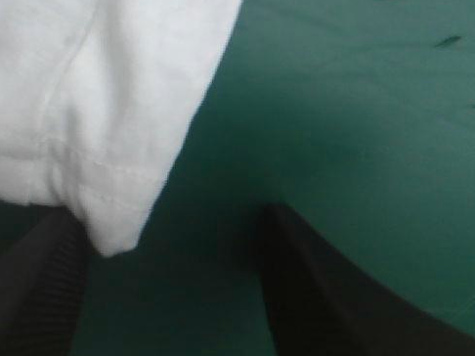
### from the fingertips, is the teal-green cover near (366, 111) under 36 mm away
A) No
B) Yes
A

